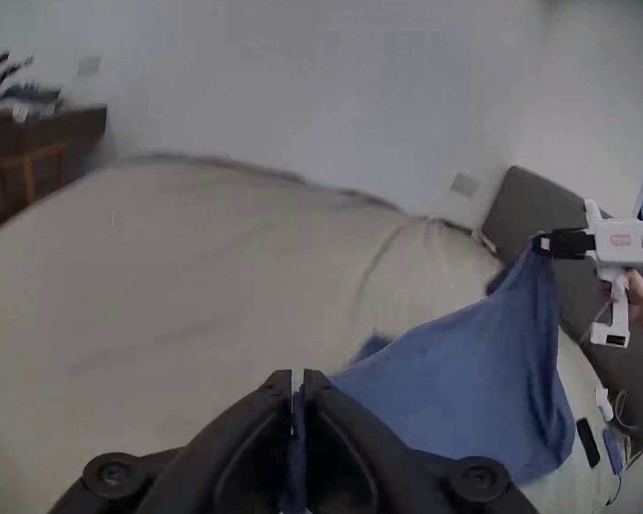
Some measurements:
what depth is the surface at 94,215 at 19.5 in
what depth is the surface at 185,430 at 8.9 in
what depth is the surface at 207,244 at 21.5 in
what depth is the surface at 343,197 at 46.4 in
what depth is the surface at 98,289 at 13.1 in
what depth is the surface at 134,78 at 33.2 in
